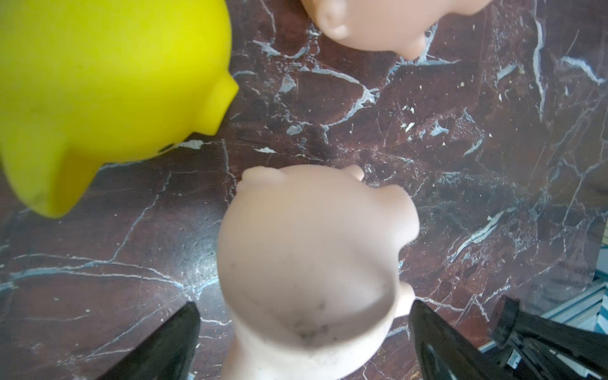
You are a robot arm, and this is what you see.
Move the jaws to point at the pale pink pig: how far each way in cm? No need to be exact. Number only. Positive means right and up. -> 0, 3
